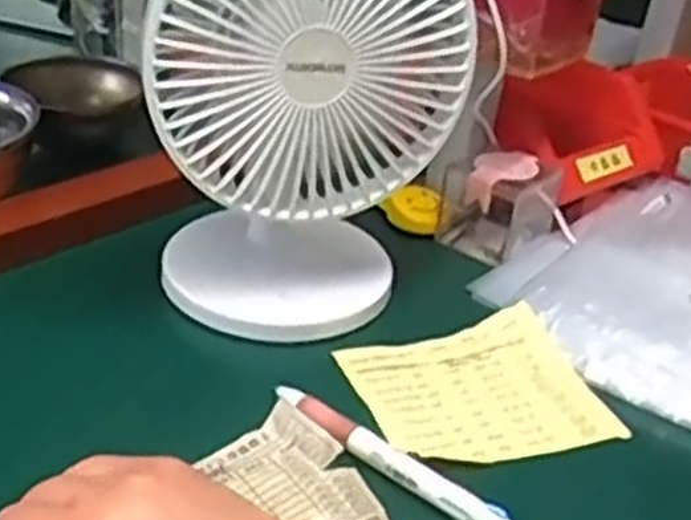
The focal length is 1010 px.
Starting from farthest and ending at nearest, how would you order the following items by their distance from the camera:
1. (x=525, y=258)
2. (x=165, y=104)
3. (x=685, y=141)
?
(x=685, y=141), (x=525, y=258), (x=165, y=104)

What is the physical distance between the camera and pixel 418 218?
683 millimetres

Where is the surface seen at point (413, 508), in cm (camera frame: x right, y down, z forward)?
(3.1, 11.4, 45.7)

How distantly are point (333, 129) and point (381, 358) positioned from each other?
5.00 inches

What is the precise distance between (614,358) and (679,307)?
5.6cm

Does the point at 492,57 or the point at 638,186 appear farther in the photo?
the point at 638,186

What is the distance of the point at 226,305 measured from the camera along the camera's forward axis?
567mm

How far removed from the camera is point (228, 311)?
0.564 meters

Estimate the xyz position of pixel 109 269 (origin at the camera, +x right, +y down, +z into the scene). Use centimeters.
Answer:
(-13.6, 0.6, 57.2)

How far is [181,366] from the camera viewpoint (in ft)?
1.873

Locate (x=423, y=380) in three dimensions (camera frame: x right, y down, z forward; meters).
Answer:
(0.042, 0.064, 0.542)

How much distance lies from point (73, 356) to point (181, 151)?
14.2 centimetres

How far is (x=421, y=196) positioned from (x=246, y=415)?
21.0cm

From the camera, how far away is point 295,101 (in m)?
0.510

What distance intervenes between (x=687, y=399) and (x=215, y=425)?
254 mm

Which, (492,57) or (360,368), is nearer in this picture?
(360,368)

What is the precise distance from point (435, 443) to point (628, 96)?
14.07 inches

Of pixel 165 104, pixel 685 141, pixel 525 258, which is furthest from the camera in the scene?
pixel 685 141

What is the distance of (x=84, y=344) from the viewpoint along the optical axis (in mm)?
576

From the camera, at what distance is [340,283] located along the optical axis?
59.5 centimetres

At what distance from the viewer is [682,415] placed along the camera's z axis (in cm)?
52.9

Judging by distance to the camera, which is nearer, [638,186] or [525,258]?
[525,258]

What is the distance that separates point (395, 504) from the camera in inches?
18.12
